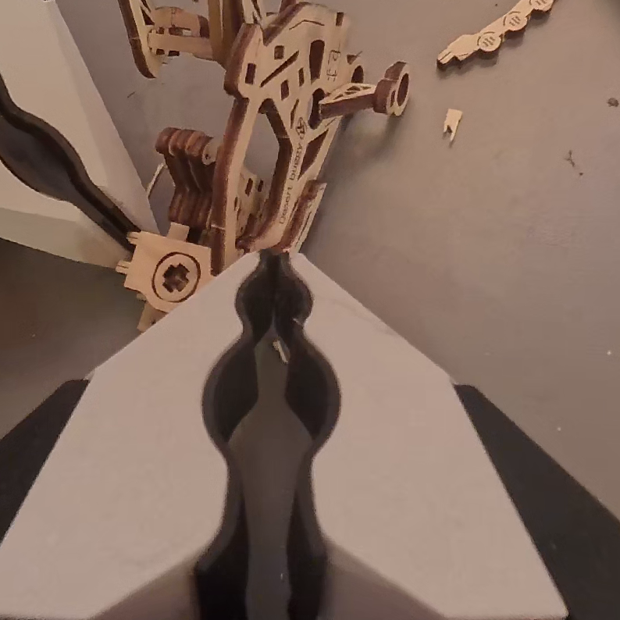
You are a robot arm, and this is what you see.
**Question:** The point at (74, 379) closer than the point at (410, 547)? Answer in JSON.
**Answer:** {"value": false}

**Question:** The point at (37, 343) closer than the point at (65, 553)? Answer in JSON.
**Answer:** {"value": false}

**Question:** Please tell me the depth of the point at (200, 243) as seen from the camera. [millimetres] Roughly is fine. Answer in JSON.
**Answer:** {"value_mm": 154}

